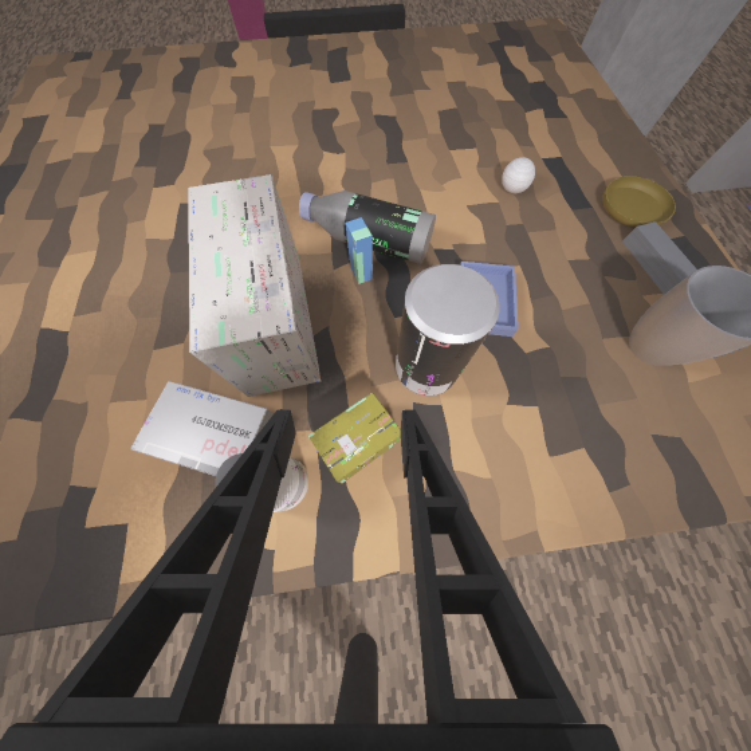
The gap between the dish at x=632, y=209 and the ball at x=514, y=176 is 9.4 cm.
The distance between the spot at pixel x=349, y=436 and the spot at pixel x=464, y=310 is 13.4 cm.
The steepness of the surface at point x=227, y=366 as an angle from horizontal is 90 deg.
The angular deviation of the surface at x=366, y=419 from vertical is 90 deg.
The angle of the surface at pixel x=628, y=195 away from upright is 89 deg.
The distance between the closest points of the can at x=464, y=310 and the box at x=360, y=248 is 9.5 cm.
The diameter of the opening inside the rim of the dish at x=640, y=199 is 8.3 cm.
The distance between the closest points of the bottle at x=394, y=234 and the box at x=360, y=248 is 0.8 cm.
